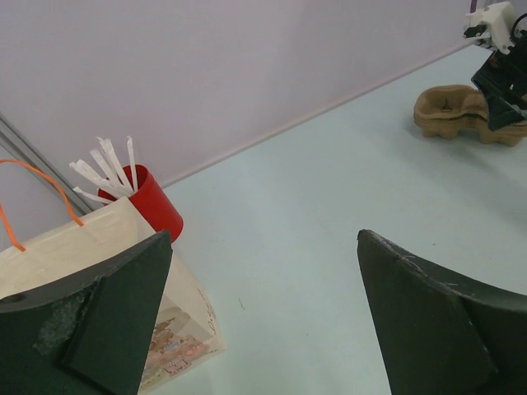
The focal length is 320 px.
How far are the tips of the gripper jaws from the bag at (187, 337)? Don't use digits.
Answer: Thirty-four centimetres
